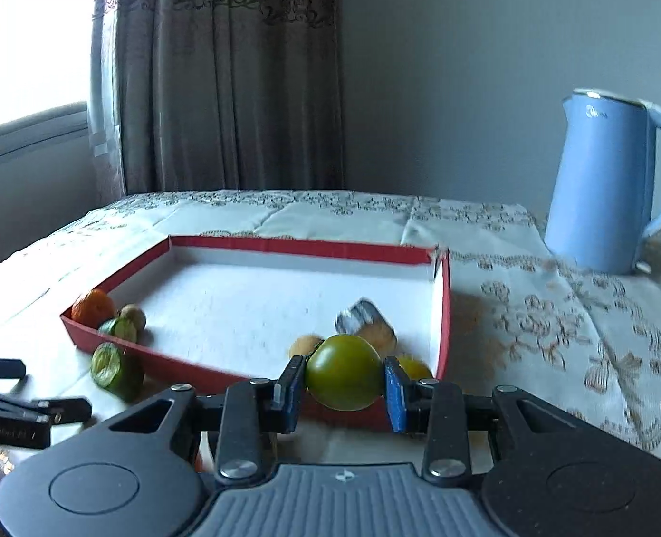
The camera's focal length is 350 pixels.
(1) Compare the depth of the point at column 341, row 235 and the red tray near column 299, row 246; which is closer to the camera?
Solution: red tray near column 299, row 246
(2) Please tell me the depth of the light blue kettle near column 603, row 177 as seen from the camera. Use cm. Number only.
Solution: 32.9
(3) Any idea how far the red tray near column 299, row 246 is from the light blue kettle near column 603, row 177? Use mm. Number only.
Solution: 374
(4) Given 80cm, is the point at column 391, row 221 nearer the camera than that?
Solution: Yes
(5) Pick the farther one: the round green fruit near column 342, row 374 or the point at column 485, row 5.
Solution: point at column 485, row 5
